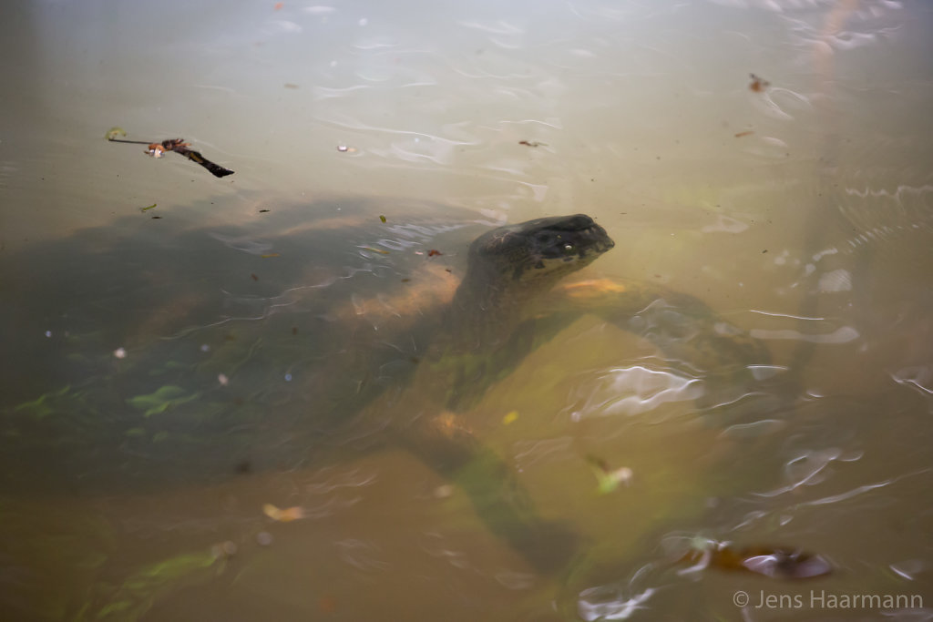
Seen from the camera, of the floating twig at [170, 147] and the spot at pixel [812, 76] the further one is the spot at pixel [812, 76].
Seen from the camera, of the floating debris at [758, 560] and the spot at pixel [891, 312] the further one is the spot at pixel [891, 312].
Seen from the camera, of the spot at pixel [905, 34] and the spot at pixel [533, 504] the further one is the spot at pixel [905, 34].
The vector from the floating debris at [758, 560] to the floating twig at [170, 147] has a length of 0.62 m.
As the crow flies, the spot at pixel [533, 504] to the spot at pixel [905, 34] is 0.79 m.
